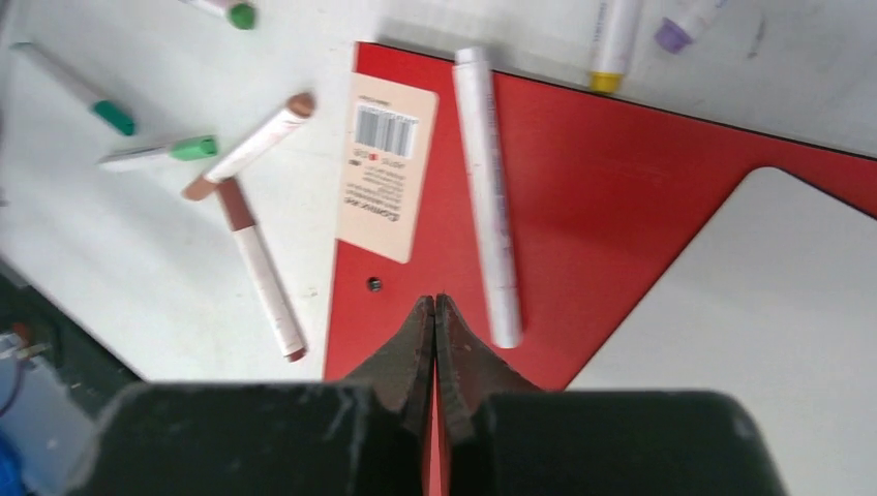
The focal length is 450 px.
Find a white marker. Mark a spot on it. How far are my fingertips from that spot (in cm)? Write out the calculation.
Where the fingertips would meet: pixel (435, 305), depth ~ 14.9 cm
White marker: pixel (473, 76), depth ~ 16.8 cm
Forward = object depth - fingertip depth = 16.8 - 14.9 = 1.9 cm
Right of the fingertips ~ 1.4 cm
Down from the fingertips ~ -8.4 cm
Distance = sqrt(forward**2 + right**2 + down**2) = sqrt(1.9**2 + 1.4**2 + (-8.4)**2) = 8.7 cm
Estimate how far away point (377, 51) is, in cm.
18.4
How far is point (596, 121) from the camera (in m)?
0.160
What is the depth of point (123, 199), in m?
0.341
